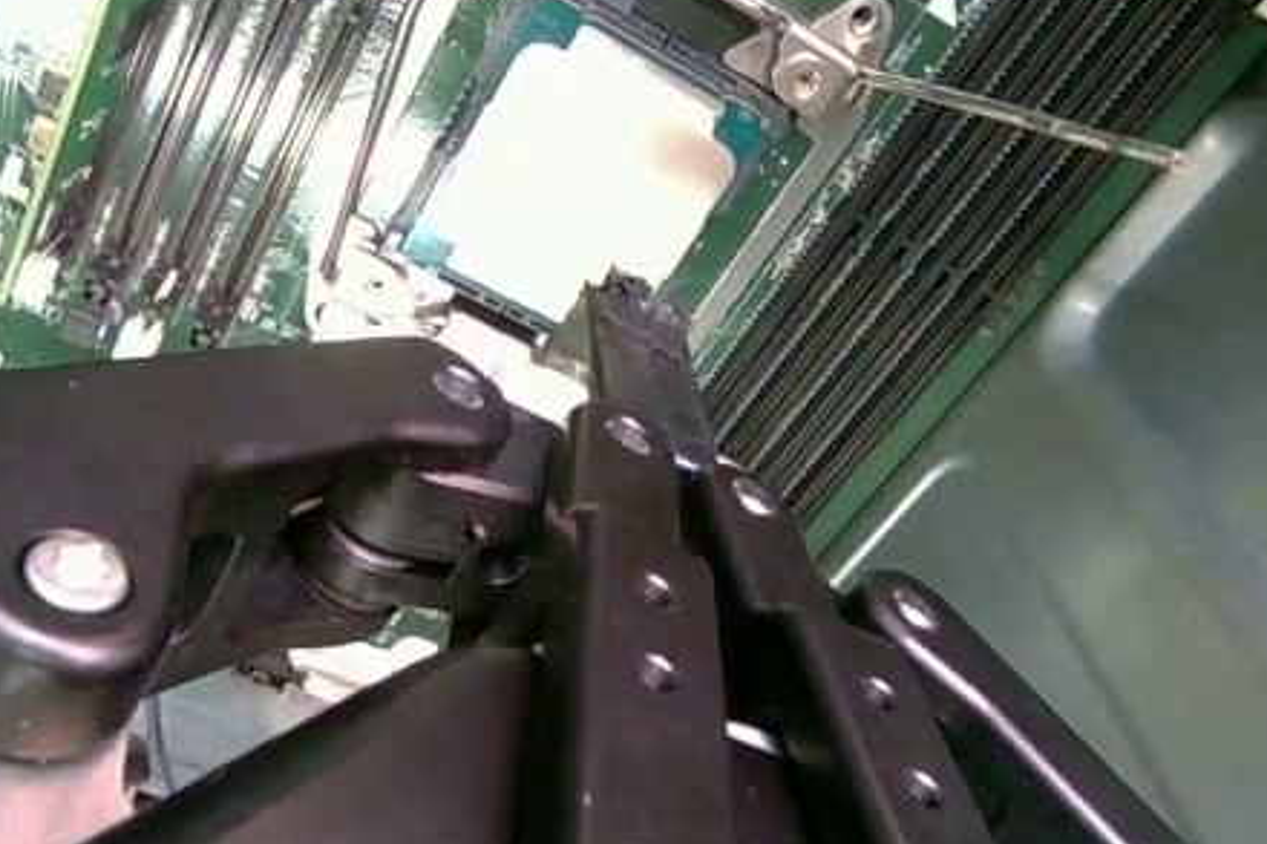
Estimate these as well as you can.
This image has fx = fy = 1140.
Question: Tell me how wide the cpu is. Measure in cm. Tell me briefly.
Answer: 4.3 cm

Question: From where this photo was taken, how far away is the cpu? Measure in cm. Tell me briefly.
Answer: 19.6 cm or so.

